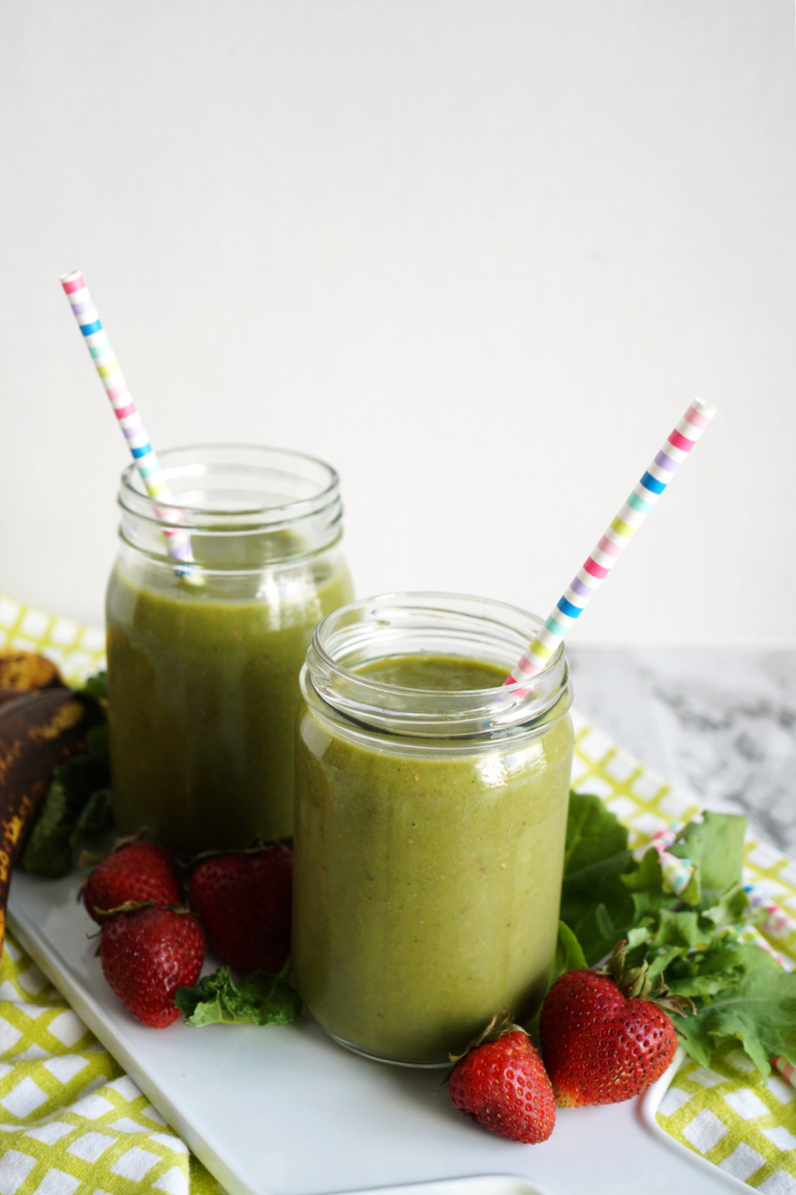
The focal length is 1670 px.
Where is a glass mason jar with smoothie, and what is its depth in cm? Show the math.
Position in the image: (426, 823)
Edges: (415, 1064), (436, 594)
Size in pixels = √((436 − 415)² + (1064 − 594)²) = 470 px
Real size ≈ 14.2 cm
Depth = focal length × real size ÷ size in pixels = 1670 × 14.2 ÷ 470 = 50.5 cm
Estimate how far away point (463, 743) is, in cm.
48.8
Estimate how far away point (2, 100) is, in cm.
74.0
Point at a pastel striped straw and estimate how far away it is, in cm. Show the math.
Position in the image: (126, 414)
Edges: (71, 273), (195, 581)
Size in pixels = √((195 − 71)² + (581 − 273)²) = 332 px
Real size ≈ 10.8 cm
Depth = focal length × real size ÷ size in pixels = 1670 × 10.8 ÷ 332 = 54.3 cm
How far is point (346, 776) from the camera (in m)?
0.49
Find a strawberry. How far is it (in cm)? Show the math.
Position in the image: (604, 1035)
Edges: (588, 1103), (623, 944)
Size in pixels = √((623 − 588)² + (1103 − 944)²) = 163 px
Real size ≈ 4.9 cm
Depth = focal length × real size ÷ size in pixels = 1670 × 4.9 ÷ 163 = 50.2 cm
